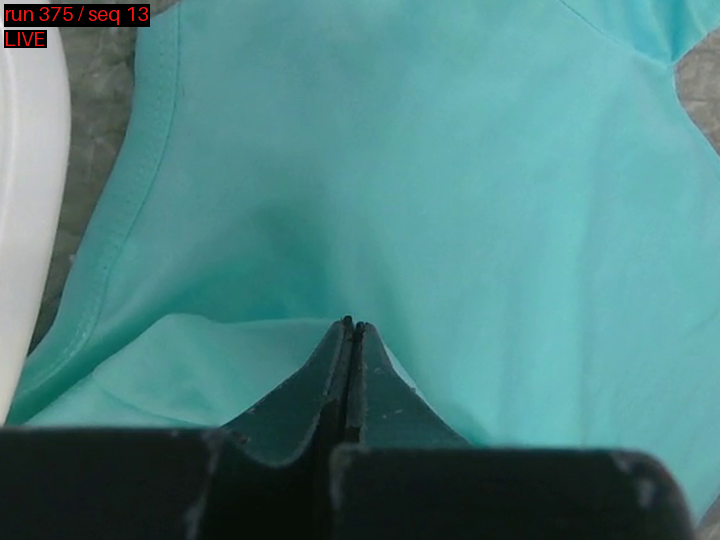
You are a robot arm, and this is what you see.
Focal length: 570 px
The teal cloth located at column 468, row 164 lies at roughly 27.4 centimetres from the camera.
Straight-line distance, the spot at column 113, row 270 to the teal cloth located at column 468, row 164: 16.5 centimetres.
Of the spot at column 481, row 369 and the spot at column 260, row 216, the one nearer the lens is the spot at column 260, row 216.
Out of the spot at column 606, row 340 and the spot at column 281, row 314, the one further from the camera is the spot at column 606, row 340.
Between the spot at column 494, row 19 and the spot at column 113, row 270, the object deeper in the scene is the spot at column 494, row 19.
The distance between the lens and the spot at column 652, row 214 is 34.3 centimetres.
